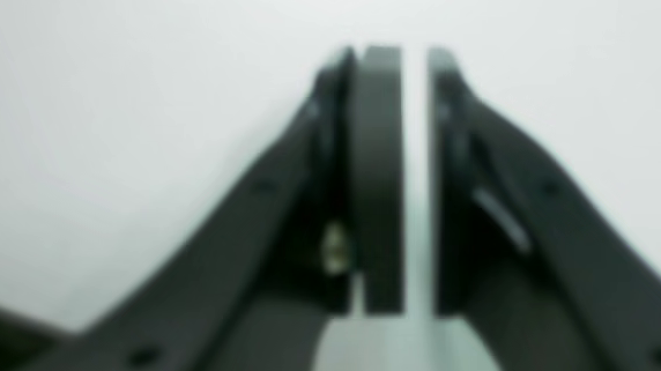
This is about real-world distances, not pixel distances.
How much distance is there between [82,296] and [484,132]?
0.330 feet

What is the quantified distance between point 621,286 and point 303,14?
0.317ft

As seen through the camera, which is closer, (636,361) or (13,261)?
(636,361)

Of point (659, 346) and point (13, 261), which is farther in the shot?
point (13, 261)

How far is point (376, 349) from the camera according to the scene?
0.128m

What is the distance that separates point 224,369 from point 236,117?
8.5cm

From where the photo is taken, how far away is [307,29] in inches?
5.42

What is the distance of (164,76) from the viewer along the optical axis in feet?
0.481

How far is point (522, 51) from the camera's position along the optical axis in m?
0.124

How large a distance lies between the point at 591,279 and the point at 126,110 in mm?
115

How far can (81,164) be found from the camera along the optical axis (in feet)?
0.495

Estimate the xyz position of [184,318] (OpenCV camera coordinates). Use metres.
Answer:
(-0.014, 0.013, 0.065)

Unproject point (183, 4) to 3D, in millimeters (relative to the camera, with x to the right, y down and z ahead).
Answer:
(-33, -41, 147)

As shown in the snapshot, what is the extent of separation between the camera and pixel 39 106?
0.155 meters

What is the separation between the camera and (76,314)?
148mm

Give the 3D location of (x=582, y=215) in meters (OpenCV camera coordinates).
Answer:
(0.030, 0.004, 0.073)

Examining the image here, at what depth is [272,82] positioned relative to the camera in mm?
139

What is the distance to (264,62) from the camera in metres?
0.140

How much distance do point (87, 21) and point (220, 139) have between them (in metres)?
0.045

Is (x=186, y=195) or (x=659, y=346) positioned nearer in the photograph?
(x=659, y=346)
